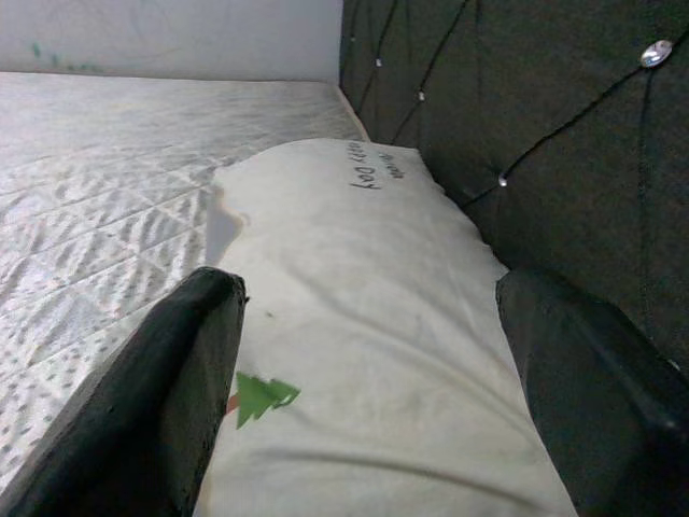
Find the depth of point (30,227). Roughly is fine.
About 0.64 meters
Quick one: point (110,338) or point (452,290), which is farther out from the camera?
Point (110,338)
Which of point (497,207) and point (71,229) is the camera farther from?
Point (71,229)
